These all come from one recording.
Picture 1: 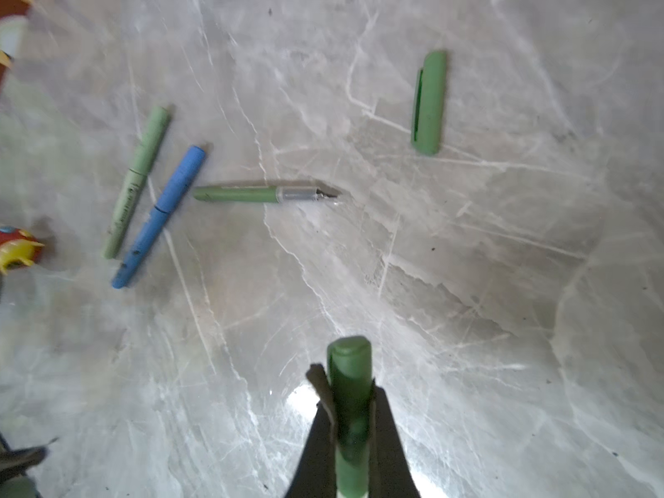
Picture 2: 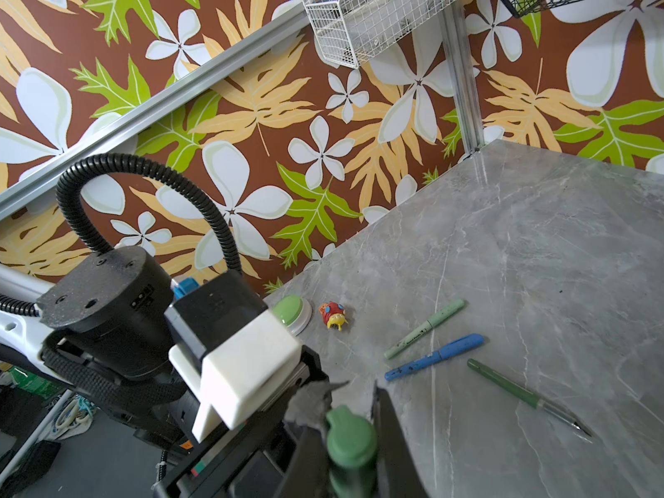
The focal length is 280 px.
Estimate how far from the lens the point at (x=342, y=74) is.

22.6 inches

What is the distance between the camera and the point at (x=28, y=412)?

28.7 inches

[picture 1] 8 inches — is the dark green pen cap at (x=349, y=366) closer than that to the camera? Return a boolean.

true

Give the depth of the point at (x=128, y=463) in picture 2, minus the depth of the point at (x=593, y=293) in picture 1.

15.3 inches

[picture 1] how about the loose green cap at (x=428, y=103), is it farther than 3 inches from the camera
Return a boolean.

true

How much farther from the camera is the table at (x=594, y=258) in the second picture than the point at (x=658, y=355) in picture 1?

9.2 inches

